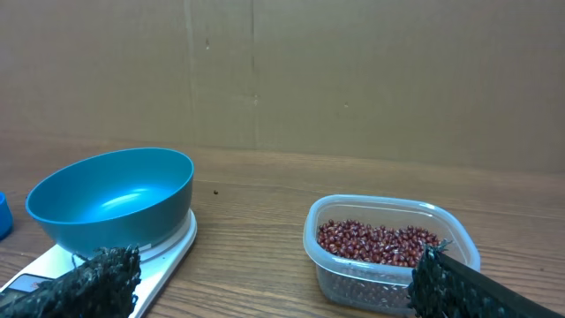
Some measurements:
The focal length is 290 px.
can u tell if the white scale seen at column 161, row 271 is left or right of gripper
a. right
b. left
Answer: b. left
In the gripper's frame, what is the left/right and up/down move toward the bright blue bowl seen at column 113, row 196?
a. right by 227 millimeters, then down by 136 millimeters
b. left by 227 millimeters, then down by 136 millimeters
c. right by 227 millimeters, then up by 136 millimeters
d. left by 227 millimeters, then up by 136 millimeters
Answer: b. left by 227 millimeters, then down by 136 millimeters
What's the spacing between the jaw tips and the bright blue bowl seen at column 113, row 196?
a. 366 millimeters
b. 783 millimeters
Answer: a. 366 millimeters
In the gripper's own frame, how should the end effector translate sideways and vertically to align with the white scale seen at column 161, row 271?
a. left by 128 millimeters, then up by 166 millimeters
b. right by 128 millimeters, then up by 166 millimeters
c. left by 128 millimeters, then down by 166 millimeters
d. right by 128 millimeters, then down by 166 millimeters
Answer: c. left by 128 millimeters, then down by 166 millimeters
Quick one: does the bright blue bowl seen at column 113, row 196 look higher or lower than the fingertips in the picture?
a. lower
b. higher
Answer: b. higher
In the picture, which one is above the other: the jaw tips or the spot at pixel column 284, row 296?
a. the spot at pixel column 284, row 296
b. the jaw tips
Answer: b. the jaw tips
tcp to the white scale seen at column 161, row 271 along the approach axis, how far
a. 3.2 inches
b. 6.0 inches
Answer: b. 6.0 inches
